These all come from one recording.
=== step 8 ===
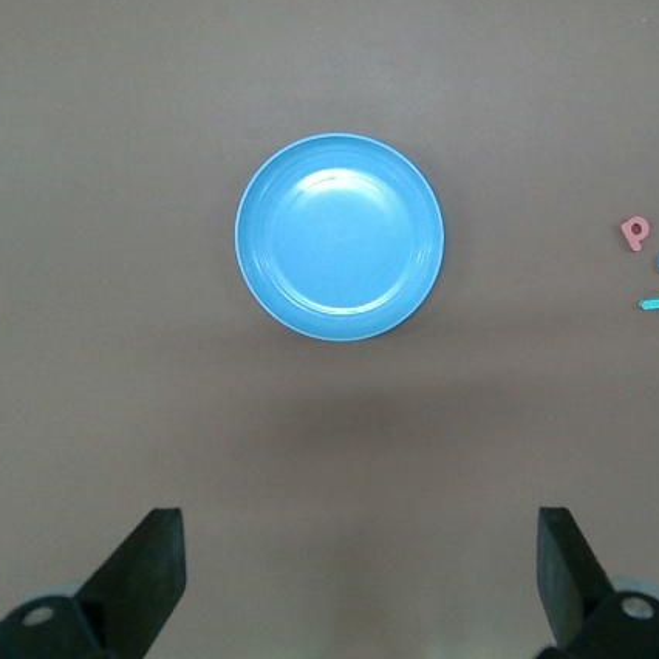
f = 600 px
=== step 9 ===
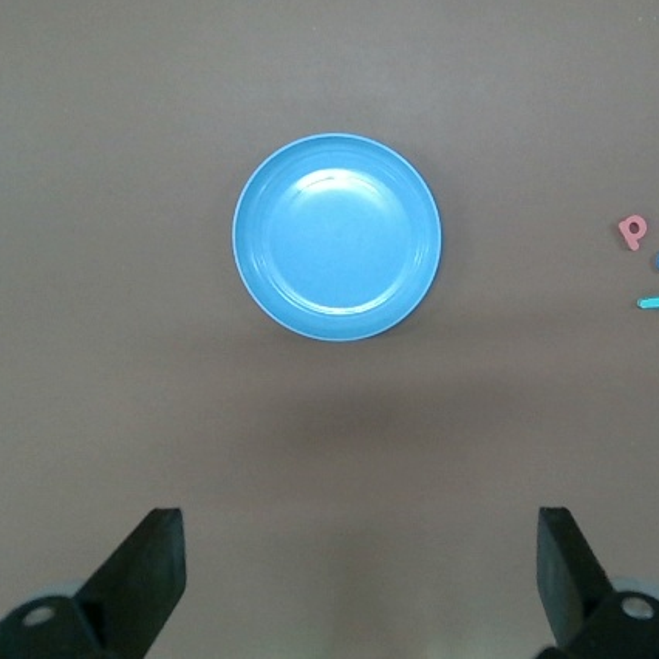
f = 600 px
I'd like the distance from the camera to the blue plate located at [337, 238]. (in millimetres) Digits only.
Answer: 588
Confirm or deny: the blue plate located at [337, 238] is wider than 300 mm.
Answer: no
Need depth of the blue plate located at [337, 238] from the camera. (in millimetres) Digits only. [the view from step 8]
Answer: 589
